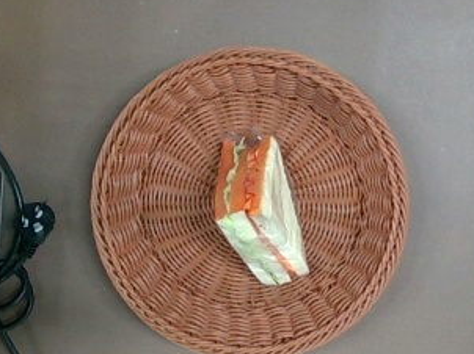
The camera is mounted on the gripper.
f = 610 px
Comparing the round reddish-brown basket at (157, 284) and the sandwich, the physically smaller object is the sandwich.
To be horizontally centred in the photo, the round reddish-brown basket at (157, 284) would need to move right.
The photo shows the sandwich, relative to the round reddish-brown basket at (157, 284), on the right.
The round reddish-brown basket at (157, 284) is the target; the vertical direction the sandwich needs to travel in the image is down.
